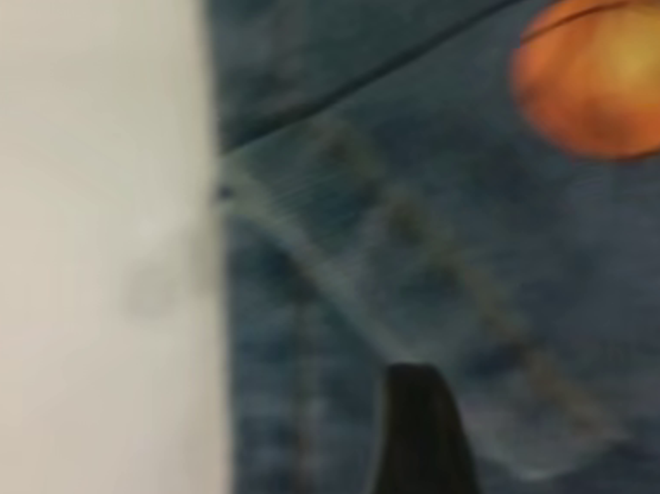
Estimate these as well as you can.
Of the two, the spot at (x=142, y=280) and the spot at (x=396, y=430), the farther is the spot at (x=142, y=280).
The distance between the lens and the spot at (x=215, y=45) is 0.20m.
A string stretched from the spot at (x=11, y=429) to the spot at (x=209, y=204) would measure 0.06m.
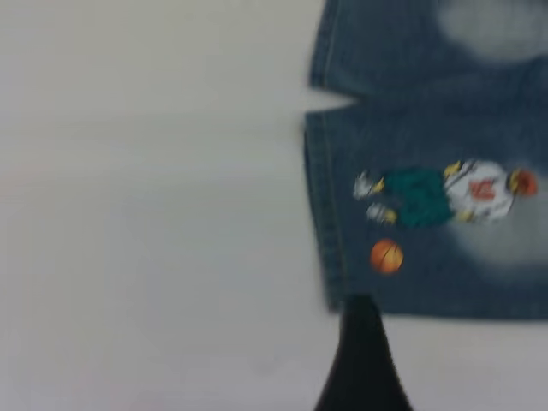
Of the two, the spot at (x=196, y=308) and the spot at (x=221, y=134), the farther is the spot at (x=221, y=134).
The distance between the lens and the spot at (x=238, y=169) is 0.47m.
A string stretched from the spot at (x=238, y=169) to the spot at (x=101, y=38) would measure 0.21m.
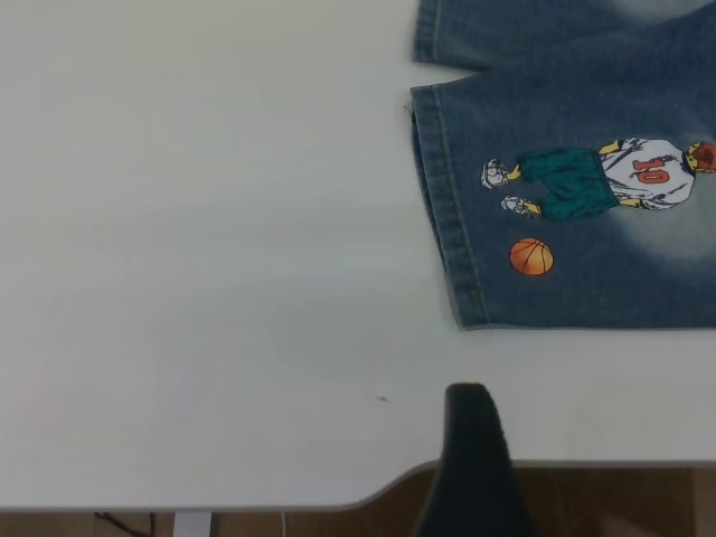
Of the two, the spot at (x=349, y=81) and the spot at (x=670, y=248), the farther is the spot at (x=349, y=81).
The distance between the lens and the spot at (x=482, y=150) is 0.48m.
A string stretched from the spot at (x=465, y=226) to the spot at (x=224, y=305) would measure 0.16m.
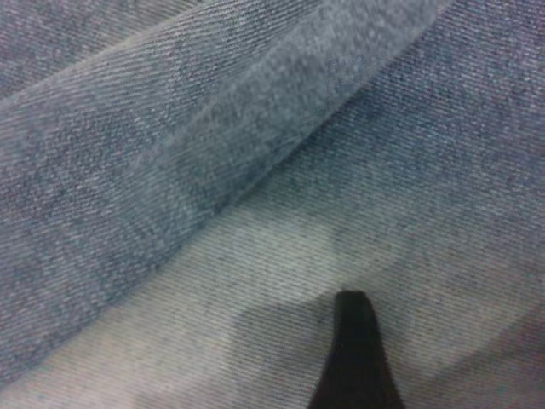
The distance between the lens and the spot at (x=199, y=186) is 0.12m.
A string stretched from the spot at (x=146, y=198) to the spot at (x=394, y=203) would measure 0.06m.
